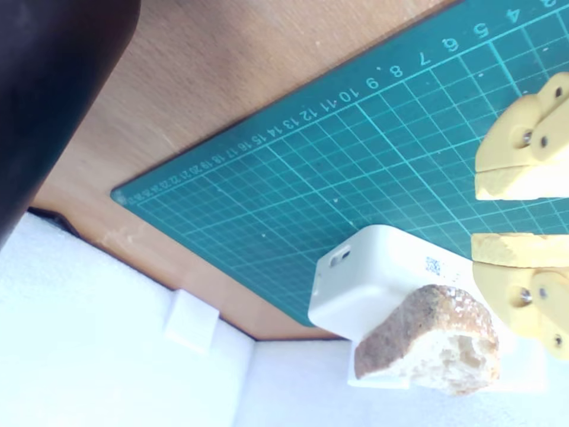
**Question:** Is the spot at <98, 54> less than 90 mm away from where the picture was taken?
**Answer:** no

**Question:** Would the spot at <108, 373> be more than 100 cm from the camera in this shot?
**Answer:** no

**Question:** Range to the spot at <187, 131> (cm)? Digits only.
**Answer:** 32.7

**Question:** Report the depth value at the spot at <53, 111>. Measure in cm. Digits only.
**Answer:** 14.9

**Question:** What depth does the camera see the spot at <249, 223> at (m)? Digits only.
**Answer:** 0.411

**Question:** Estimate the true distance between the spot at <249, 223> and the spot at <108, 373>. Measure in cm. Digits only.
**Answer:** 27.3

